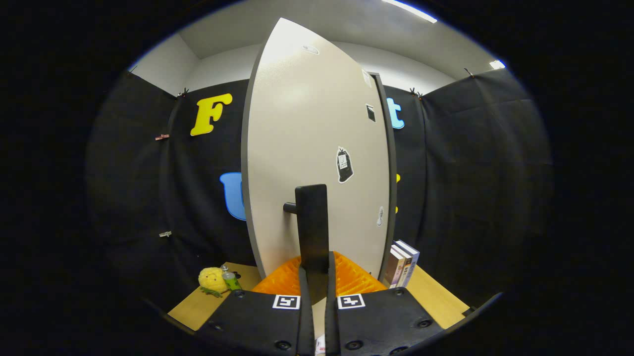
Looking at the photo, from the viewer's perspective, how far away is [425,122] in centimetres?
101.6

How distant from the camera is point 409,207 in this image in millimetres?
1028

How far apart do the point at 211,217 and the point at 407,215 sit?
4.227 ft

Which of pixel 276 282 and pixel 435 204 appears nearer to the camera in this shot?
pixel 276 282

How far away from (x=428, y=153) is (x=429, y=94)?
0.588 m

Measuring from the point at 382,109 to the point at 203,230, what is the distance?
111.9 cm

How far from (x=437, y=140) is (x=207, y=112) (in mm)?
1579

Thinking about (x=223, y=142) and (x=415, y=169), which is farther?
(x=415, y=169)

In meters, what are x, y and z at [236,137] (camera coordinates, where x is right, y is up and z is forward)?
(-0.481, 0.305, 0.798)

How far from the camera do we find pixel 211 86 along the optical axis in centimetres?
73.1

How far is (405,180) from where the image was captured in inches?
39.68

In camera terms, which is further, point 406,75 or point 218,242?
point 406,75

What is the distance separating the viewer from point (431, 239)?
93.1 cm

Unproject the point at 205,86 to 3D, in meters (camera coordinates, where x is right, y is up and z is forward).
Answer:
(-0.862, 0.835, 0.742)

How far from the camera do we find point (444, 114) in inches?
31.56

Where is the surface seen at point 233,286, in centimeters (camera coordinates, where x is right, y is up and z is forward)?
(-35.5, -47.1, 45.7)

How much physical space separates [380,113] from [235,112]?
0.844 meters

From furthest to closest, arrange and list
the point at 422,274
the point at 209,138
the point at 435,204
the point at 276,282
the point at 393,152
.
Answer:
the point at 435,204
the point at 209,138
the point at 422,274
the point at 393,152
the point at 276,282

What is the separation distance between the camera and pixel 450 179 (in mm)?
818

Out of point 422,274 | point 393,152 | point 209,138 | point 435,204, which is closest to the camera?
point 393,152

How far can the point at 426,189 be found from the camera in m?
1.032

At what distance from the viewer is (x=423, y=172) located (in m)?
1.027

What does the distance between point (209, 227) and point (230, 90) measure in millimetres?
1009
